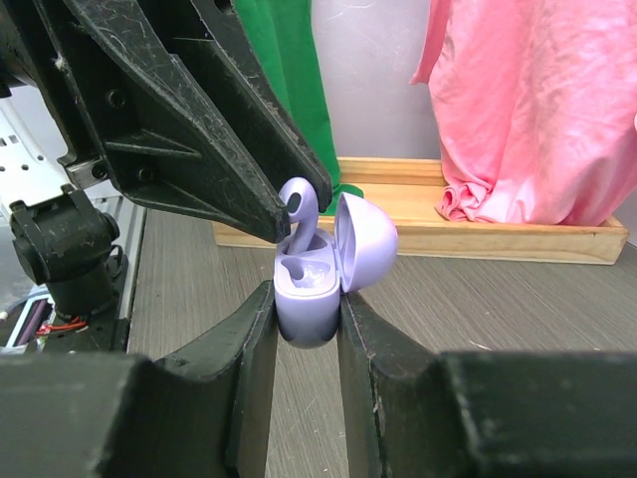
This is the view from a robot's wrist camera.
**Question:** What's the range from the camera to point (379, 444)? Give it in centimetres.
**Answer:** roughly 6.3 cm

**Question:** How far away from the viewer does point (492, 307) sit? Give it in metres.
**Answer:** roughly 0.472 m

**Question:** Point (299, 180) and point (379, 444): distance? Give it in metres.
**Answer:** roughly 0.084 m

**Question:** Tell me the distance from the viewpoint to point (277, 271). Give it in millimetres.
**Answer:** roughly 124 mm

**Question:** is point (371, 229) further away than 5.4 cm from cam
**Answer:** yes

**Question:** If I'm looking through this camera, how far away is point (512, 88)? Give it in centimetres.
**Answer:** roughly 58.8 cm

